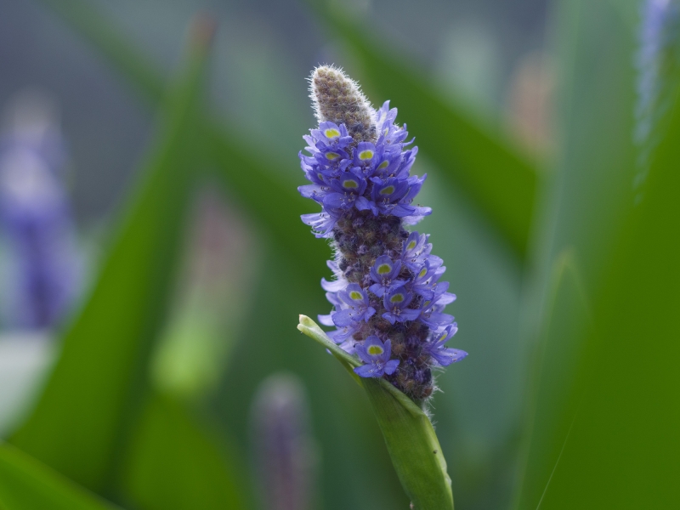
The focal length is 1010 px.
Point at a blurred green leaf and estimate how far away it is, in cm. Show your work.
Location: (121, 306)
Edges: (67, 473), (206, 31)
Apparent span = sqrt((206 - 67)^2 + (473 - 31)^2) = 463 px
True span: about 14.0 cm
Distance = focal length * true span / apparent span = 1010 * 14.0 / 463 = 30.5 cm
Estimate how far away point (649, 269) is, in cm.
16.7
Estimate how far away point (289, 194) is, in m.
0.359
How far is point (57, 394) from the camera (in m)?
0.306
